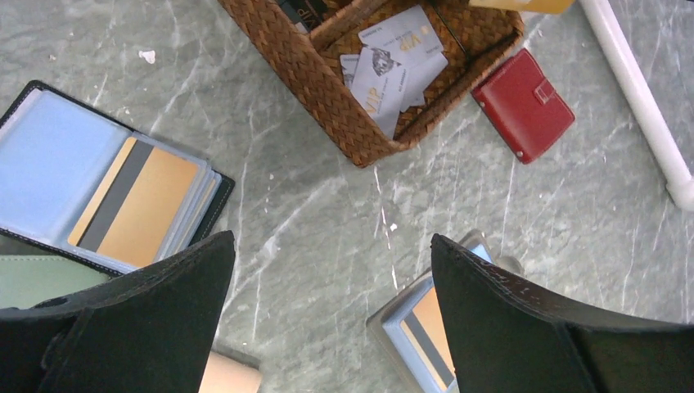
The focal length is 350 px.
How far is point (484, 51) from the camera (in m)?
0.37
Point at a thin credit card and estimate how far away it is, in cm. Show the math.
Location: (123, 223)
Opposite edges: (107, 256), (160, 149)
Span in the image = √((160 - 107)² + (256 - 149)²) = 119 px
Physical span ≈ 8.5 cm
Distance = focal length · physical span / span in the image = 350 · 8.5 / 119 = 25.0 cm
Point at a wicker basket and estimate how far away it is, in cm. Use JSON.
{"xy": [302, 56], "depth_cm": 25.6}
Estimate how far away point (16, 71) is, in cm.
25.1
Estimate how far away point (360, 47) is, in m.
0.34
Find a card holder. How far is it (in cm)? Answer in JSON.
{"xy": [34, 85], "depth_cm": 25.2}
